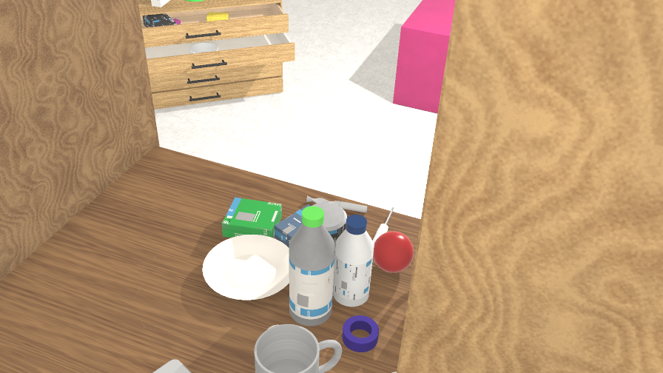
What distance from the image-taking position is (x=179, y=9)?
8.620 ft

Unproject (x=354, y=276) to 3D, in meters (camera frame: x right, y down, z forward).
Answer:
(0.034, 0.132, 0.947)

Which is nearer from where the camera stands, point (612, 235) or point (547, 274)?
point (612, 235)

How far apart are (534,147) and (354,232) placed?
593 millimetres

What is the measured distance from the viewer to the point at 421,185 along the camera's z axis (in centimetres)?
247.0

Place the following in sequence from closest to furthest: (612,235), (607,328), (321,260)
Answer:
(612,235) < (607,328) < (321,260)

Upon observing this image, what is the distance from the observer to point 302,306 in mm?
931

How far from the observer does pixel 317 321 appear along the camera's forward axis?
0.95 meters

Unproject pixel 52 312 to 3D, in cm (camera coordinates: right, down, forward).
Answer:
(-41.5, 18.7, 95.6)

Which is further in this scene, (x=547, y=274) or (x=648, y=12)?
(x=547, y=274)

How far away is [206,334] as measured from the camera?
0.93 m

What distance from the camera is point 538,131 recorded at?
32.6cm

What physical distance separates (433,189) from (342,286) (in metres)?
0.61

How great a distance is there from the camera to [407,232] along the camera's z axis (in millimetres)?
1130

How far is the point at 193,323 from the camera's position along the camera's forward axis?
950 millimetres

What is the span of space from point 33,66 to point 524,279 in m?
0.83

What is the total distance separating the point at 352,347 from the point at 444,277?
536 mm

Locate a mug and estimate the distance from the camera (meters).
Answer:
(292, 351), 0.873 meters

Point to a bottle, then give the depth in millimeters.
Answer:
(353, 263), 931 millimeters
